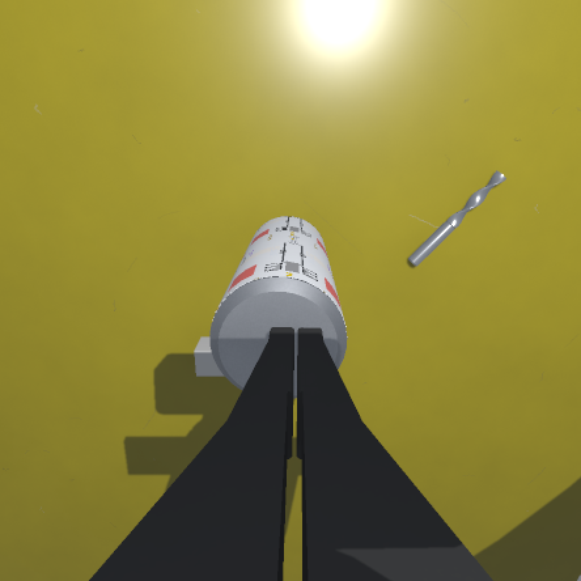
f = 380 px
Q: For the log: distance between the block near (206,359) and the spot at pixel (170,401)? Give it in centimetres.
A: About 6.6 centimeters.
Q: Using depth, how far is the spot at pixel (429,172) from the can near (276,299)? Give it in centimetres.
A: About 16.9 centimeters.
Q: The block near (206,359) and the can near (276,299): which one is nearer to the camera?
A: The can.
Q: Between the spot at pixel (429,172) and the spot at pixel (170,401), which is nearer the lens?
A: The spot at pixel (429,172).
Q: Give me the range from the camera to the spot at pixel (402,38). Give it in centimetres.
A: About 21.8 centimeters.
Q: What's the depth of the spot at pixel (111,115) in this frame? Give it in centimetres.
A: About 23.9 centimeters.
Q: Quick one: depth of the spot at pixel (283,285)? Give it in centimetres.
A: About 13.7 centimeters.
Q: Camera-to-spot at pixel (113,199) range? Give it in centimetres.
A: About 25.8 centimeters.
